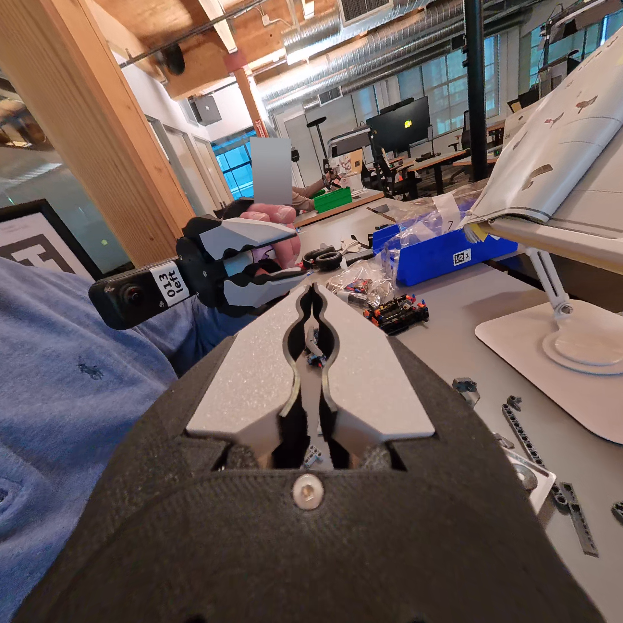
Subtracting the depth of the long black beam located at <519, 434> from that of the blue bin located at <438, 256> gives 32.1 cm.
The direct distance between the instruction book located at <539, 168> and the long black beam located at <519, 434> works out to 28.7 cm.
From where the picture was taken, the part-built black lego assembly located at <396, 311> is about 50.2 cm away.
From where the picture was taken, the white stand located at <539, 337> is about 37.4 cm away.
